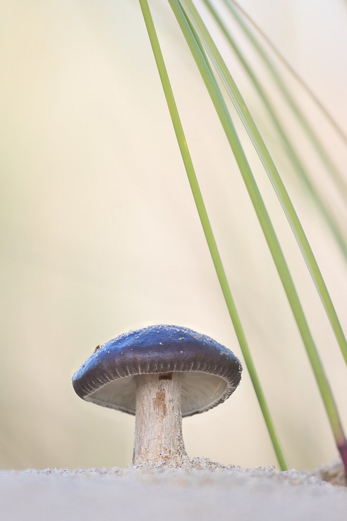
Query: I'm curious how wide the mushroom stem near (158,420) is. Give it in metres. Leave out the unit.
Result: 0.007
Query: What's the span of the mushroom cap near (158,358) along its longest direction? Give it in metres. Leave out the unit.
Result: 0.024
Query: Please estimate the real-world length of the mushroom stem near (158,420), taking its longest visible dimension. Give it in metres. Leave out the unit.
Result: 0.014
